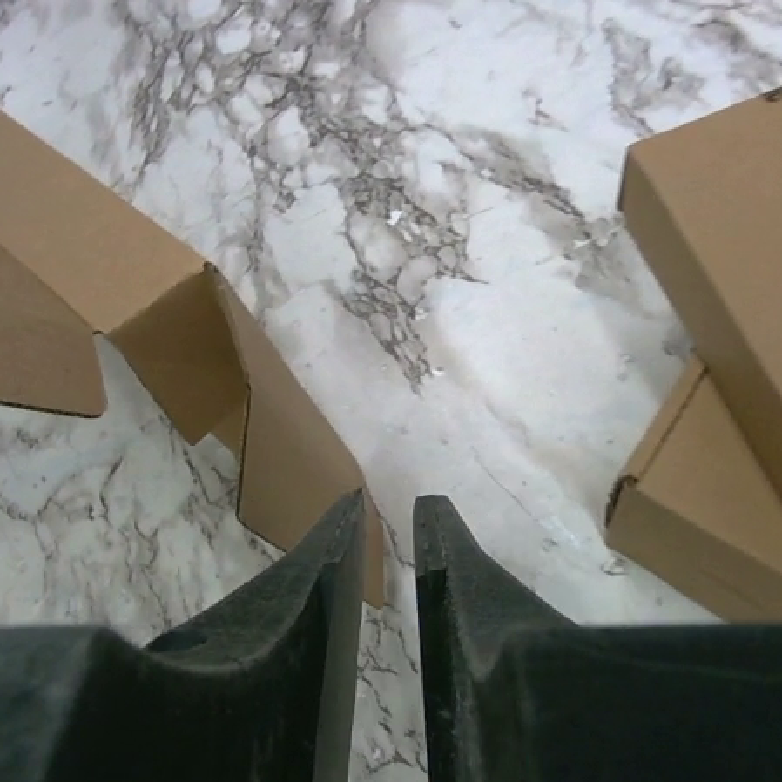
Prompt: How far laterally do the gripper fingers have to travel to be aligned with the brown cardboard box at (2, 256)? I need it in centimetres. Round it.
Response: left by 9 centimetres

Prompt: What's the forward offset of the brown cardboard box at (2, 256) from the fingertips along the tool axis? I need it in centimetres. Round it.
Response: 5 centimetres

